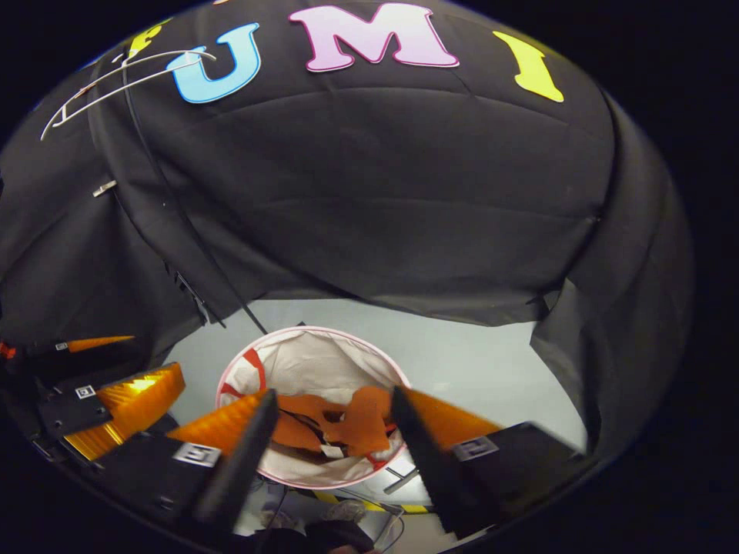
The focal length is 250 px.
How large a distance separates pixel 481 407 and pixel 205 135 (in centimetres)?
138.2

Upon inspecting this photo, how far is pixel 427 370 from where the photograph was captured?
0.89m

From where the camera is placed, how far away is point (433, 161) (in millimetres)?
508

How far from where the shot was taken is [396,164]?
0.53m

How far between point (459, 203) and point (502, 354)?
0.73 metres

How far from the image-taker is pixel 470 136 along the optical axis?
1.457ft

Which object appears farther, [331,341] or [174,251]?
[174,251]

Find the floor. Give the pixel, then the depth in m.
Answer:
(466,346), 0.928 m

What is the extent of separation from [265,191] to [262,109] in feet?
0.89

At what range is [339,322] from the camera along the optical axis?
1039mm

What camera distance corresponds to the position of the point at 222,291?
916 mm

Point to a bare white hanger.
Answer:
(119, 77)

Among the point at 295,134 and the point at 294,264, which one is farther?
the point at 294,264

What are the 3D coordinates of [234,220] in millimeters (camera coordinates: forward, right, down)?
(689, -428, -213)

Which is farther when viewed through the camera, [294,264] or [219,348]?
[219,348]

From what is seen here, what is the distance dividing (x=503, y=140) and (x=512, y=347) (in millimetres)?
886

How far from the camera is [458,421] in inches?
3.64

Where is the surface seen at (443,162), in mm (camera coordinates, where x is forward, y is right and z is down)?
(507, 183, -301)

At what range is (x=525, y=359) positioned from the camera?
0.86 meters
